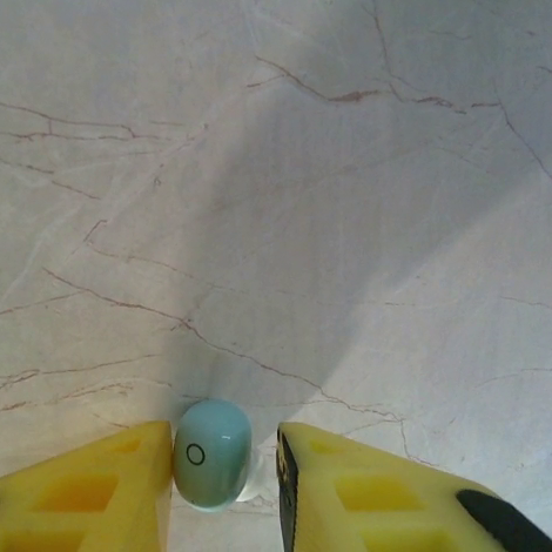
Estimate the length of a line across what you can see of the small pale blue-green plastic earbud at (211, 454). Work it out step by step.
True size: about 2.2 cm
Edge pixels: (208, 511), (215, 400)
Apparent size = sqrt((215 - 208)^2 + (511 - 400)^2) = 111 px
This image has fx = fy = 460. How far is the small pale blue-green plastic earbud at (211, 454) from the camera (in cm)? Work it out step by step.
Distance from the camera = focal length * true size / apparent size = 460 * 2.2 / 111 = 9.1 cm
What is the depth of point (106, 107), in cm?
7.4
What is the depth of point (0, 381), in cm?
7.8
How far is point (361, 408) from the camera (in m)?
0.121
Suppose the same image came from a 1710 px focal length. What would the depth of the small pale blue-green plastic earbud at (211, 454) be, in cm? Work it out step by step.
Distance from the camera = focal length * true size / apparent size = 1710 * 2.2 / 111 = 33.9 cm
